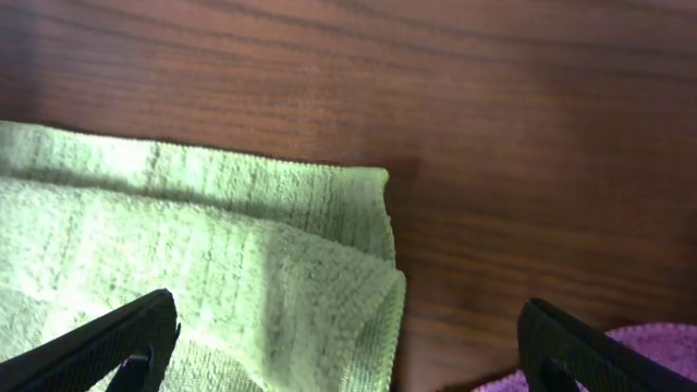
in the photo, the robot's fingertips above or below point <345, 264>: below
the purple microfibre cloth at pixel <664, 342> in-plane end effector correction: 0.111 m right, then 0.026 m down
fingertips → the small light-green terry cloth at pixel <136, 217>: 0.114 m
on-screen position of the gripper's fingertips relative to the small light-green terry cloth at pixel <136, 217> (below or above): below
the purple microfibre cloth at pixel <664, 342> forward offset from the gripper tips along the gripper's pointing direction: 0.019 m
